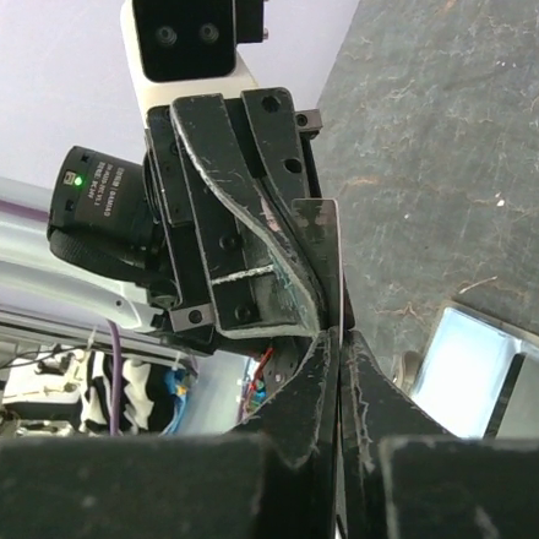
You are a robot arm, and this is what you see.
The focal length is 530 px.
Distance from the fingertips to the narrow dark strip at x=322, y=261: 3.0 centimetres.
